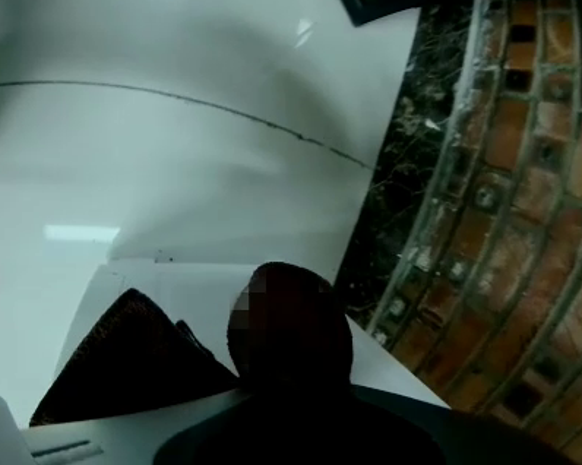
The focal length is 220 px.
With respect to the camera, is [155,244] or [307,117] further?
[307,117]

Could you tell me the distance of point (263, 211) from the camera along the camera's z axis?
1.048 feet

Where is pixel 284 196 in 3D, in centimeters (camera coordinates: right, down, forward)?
(-1.0, -5.3, 32.8)

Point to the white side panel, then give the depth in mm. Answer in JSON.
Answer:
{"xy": [125, 170], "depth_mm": 222}

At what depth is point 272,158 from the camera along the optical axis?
11.86 inches

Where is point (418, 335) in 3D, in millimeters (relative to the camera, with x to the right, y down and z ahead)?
(203, 157, 291)

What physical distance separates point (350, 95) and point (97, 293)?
1.365 feet

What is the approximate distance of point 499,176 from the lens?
0.743 ft

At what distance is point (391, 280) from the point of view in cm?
34.0

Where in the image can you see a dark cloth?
[133,351]

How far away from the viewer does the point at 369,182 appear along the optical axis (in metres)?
0.396

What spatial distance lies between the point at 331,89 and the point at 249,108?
5.05 inches

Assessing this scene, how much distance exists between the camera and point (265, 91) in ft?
0.878

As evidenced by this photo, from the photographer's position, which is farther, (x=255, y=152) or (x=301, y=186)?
(x=301, y=186)

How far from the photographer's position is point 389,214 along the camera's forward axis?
1.170 ft

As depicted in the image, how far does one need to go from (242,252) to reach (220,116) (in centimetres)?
18.2

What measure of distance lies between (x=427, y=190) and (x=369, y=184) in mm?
114

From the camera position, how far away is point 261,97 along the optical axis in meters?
0.268

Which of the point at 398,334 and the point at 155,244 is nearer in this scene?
the point at 155,244
